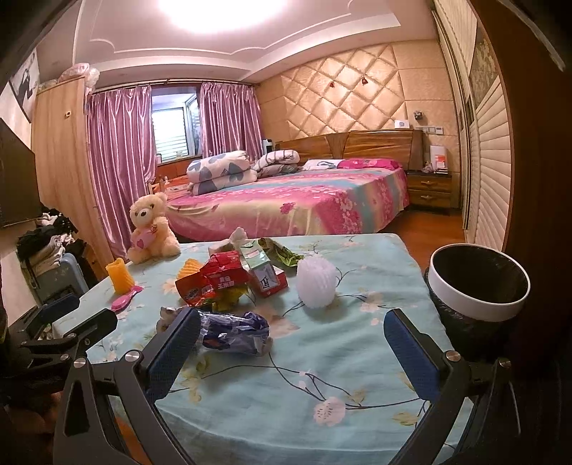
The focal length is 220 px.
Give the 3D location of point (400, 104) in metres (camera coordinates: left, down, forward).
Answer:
(-1.246, -1.621, 1.928)

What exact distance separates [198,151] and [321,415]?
3276mm

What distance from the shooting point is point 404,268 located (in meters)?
0.334

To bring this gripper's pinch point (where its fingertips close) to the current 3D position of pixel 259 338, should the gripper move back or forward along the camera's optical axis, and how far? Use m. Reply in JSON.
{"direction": "forward", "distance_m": 0.081}

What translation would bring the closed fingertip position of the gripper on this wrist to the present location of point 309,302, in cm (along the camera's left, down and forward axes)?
(-2.2, 3.8, 15.6)

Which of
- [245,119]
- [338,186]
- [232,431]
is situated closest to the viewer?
[232,431]

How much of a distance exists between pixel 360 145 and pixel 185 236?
2.112 metres

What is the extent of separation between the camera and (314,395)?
0.536 ft

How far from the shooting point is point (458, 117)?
1.530m

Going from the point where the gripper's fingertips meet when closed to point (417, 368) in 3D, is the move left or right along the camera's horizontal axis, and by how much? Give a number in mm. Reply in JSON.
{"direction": "right", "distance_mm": 50}

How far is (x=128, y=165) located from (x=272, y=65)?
7.722ft

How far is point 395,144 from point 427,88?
2.801 feet

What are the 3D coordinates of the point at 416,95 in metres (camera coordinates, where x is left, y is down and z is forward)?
(-1.408, -1.700, 1.755)

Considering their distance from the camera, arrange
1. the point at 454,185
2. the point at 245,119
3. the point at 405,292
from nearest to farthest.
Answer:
the point at 405,292
the point at 454,185
the point at 245,119

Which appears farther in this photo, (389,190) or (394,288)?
(389,190)

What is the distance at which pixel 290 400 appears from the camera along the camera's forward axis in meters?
0.162

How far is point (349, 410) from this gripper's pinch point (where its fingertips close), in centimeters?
11.3

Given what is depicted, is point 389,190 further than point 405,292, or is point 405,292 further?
point 389,190

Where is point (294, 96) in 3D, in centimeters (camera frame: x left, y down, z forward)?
(-4.4, -221.3, 272.2)

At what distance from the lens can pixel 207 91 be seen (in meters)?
2.421

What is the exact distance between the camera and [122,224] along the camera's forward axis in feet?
6.124

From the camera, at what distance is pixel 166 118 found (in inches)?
99.03

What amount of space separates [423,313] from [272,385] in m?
0.199

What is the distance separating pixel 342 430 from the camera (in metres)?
0.126

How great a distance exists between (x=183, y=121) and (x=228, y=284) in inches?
140.35

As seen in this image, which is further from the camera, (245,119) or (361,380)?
(245,119)

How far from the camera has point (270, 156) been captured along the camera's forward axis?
2142 mm
